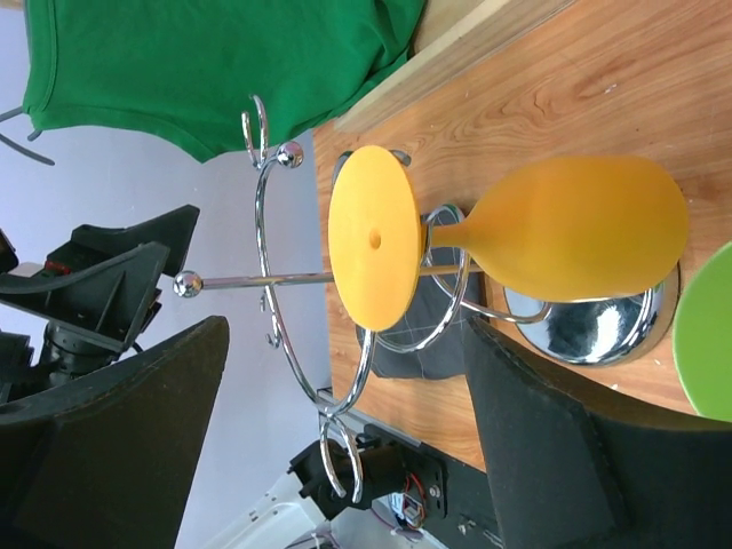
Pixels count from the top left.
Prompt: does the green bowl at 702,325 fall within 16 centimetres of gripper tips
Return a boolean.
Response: true

